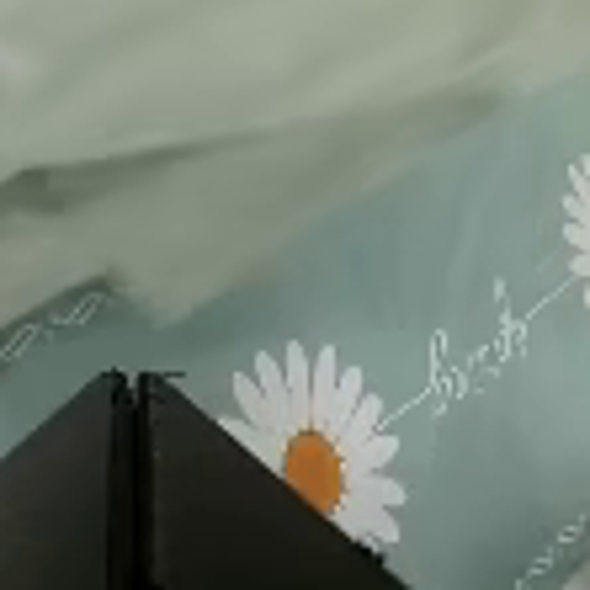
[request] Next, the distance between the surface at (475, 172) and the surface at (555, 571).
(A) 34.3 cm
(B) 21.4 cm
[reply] (B)
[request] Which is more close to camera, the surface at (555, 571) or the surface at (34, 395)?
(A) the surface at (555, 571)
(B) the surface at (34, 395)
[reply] (B)
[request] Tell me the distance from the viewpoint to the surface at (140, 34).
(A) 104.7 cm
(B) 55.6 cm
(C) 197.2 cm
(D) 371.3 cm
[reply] (B)
